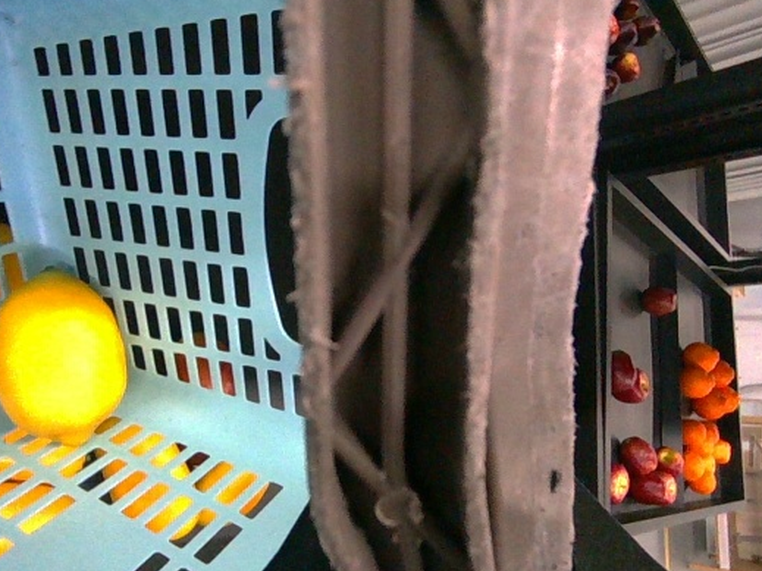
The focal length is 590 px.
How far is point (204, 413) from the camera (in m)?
0.32
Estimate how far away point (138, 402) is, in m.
0.33
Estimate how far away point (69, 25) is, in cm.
27.3
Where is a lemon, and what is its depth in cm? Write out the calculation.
Position in the image: (59, 358)
Edge pixels: (6, 298), (106, 419)
Size in the image = sqrt((106 - 6)**2 + (419 - 298)**2) = 157 px
True size ~ 7.9 cm
Depth = focal length * true size / size in the image = 590 * 7.9 / 157 = 29.7 cm
